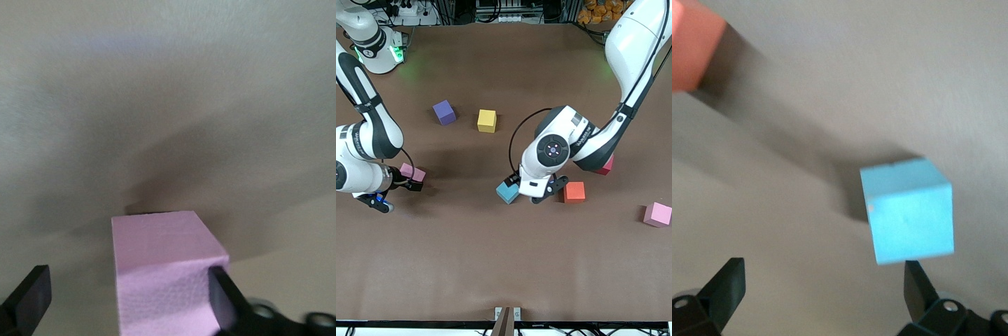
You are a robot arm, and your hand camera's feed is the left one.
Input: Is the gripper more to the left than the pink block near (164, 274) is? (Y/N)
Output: Y
